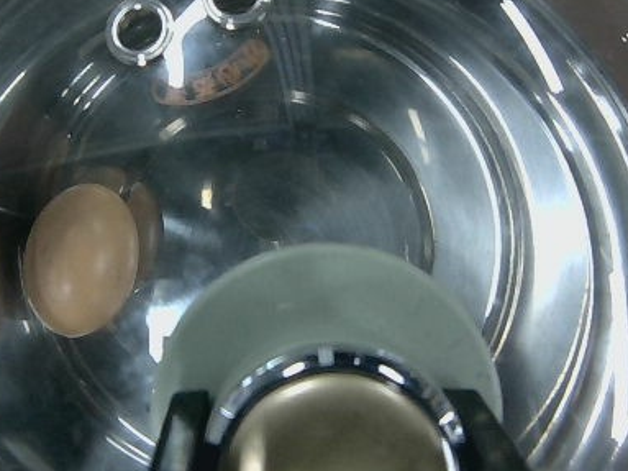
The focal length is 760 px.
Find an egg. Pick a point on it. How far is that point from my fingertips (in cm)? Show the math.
Where the fingertips would meet: pixel (323, 432), depth ≈ 16.0 cm
Egg: pixel (84, 243), depth ≈ 27.7 cm
Ahead = object depth - fingertip depth = 27.7 - 16.0 = 11.7 cm
Right of the fingertips ≈ -7.8 cm
Down from the fingertips ≈ -2.6 cm
Straight-line distance = √(ahead² + right² + down²) = √(11.7² + (-7.8)² + (-2.6)²) = 14.3 cm
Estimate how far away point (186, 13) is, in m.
0.24
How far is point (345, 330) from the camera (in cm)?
15.3
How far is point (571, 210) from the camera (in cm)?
25.1
